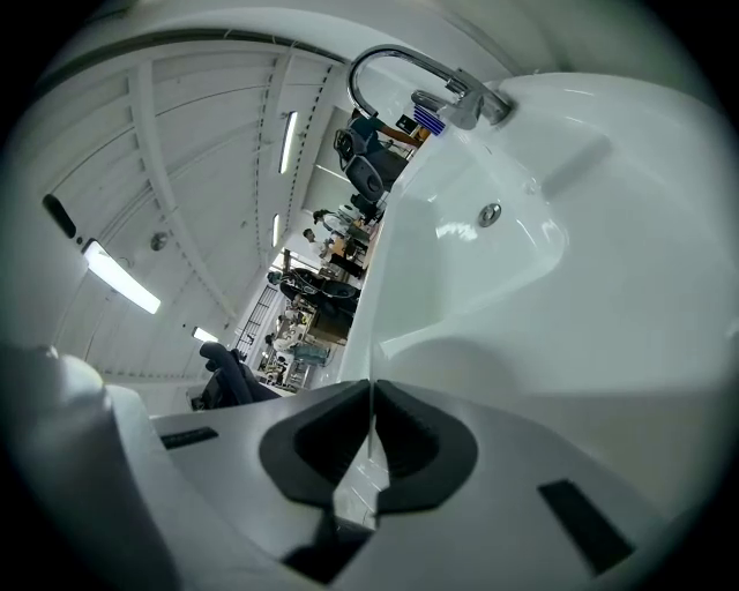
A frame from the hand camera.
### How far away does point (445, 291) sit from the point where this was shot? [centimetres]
40.3 centimetres.

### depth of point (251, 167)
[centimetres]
235.9 centimetres.

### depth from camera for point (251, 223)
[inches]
132.4 inches.

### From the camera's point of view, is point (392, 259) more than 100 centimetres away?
No.

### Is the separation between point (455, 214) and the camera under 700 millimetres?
Yes.

